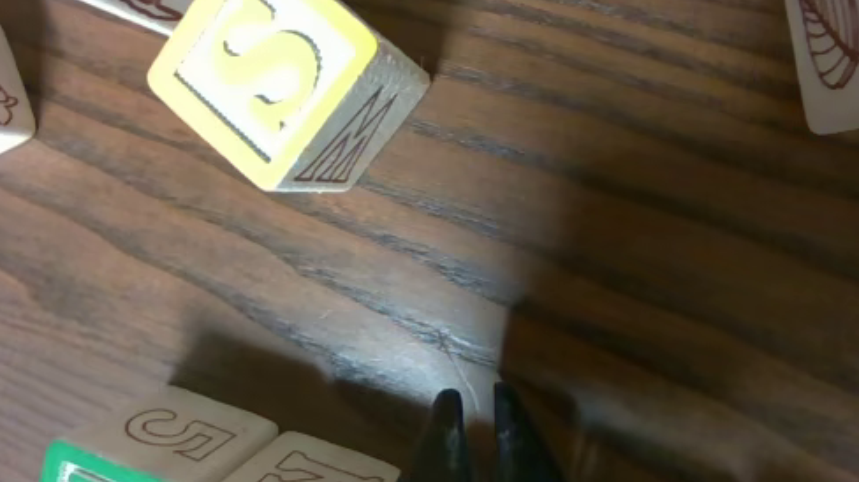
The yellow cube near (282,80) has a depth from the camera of 88 mm.
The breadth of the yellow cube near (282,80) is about 40 mm.
